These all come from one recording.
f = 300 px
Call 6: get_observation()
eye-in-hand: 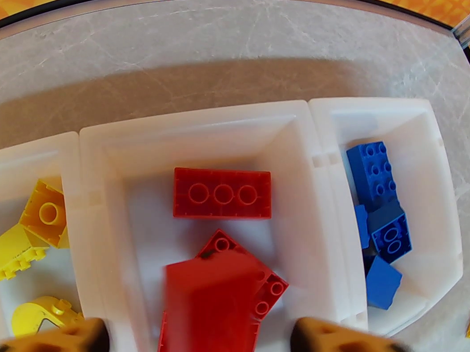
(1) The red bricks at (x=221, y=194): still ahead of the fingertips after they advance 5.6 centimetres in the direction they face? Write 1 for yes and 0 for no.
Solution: 1
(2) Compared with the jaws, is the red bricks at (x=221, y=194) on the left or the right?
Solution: right
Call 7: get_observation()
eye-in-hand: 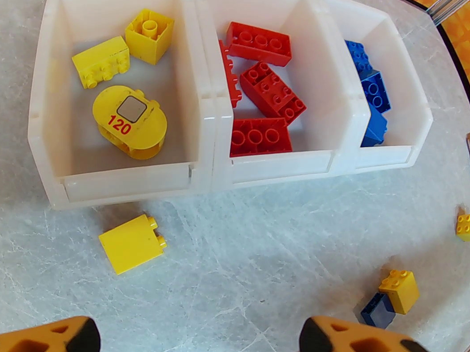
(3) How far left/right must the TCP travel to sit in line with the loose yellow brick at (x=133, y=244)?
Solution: left: 3.2 centimetres
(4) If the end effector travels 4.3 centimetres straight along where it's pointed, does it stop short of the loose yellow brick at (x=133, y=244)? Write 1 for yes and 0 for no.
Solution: 1
